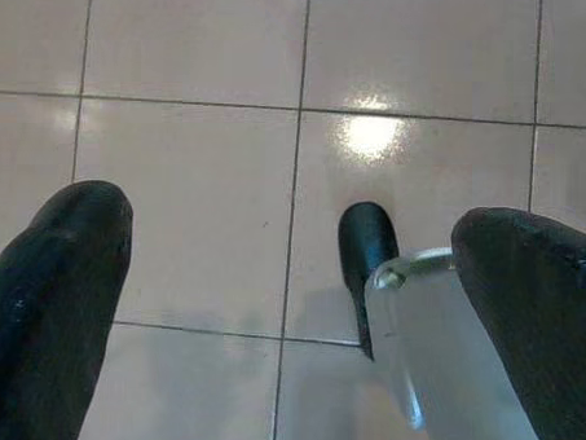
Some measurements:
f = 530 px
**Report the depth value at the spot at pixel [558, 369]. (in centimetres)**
Approximately 7.7 centimetres.

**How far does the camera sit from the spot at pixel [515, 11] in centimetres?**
Approximately 63.6 centimetres.

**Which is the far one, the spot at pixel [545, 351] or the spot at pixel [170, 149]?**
The spot at pixel [170, 149].

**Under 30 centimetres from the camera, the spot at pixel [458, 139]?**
No.

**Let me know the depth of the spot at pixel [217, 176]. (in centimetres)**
Approximately 66.1 centimetres.

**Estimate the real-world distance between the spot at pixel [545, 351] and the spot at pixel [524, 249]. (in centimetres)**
Approximately 1.5 centimetres.

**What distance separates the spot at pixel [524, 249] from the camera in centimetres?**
Approximately 8.3 centimetres.

